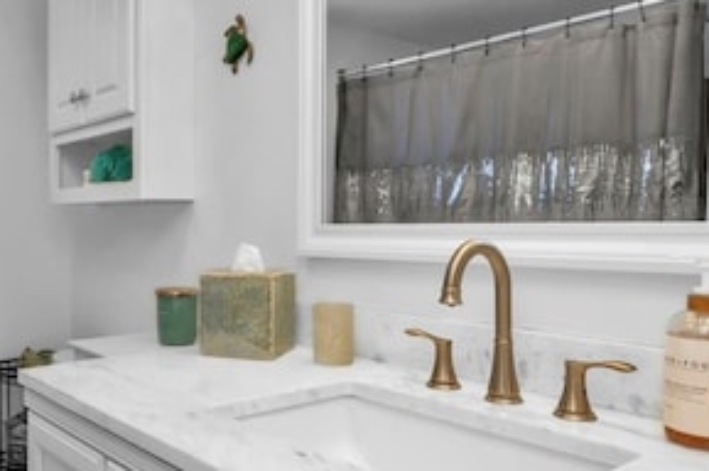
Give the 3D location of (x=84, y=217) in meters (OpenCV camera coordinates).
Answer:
(-0.98, -0.07, 2.30)

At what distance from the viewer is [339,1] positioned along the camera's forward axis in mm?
1457

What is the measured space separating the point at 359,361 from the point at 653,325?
1.73 ft

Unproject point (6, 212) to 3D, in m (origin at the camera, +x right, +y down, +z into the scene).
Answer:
(-1.22, -0.08, 2.18)

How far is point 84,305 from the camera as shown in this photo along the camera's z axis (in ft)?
7.45

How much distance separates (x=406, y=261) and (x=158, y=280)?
0.95m

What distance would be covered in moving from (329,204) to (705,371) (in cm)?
78

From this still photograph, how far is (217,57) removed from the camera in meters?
1.74

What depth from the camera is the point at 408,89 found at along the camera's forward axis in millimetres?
1342

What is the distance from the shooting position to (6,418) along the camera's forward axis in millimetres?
2126

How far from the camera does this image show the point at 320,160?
58.2 inches

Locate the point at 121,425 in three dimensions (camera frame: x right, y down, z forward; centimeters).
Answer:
(-33, 27, 89)

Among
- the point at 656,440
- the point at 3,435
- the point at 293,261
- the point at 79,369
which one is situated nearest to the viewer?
the point at 656,440

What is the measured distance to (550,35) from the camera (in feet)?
3.79

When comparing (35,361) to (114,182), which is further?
(35,361)

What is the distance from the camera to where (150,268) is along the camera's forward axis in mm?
1997

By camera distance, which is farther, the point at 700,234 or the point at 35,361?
the point at 35,361

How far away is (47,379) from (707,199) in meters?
1.04

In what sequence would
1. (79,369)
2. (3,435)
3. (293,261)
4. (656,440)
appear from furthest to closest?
(3,435)
(293,261)
(79,369)
(656,440)

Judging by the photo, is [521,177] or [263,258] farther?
[263,258]

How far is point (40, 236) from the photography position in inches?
89.4

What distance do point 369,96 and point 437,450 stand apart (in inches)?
27.8

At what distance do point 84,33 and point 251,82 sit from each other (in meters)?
0.58
